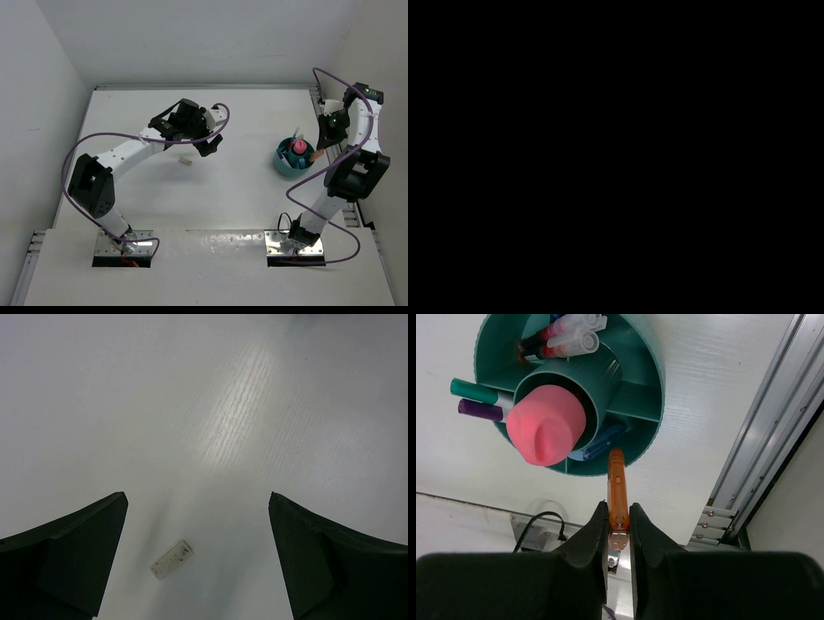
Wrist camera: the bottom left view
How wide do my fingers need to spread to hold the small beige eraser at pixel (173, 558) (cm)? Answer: 2.5 centimetres
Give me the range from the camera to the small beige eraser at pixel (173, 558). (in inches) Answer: 12.1 inches
